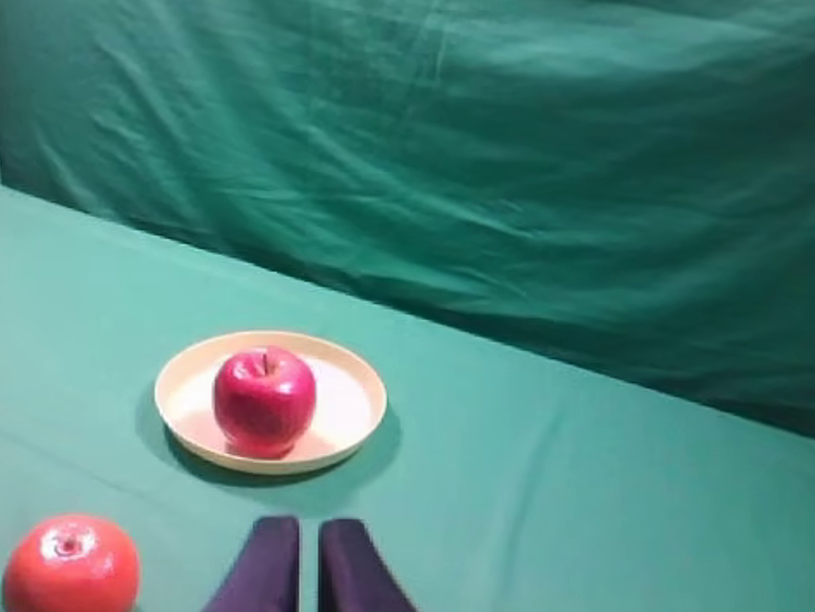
[request] From this photo, how wide is the apple (centimetres)?
[reply] 7.4 cm
[request] The apple @ (x=265, y=396) is how far from the yellow plate @ (x=346, y=420) (centimetres)?
[reply] 10.7 cm
[request] camera to the apple distance pls
(in centimetres)
[reply] 60.2 cm
[request] How far back from the lens is the yellow plate (centimetres)?
[reply] 68.6 cm
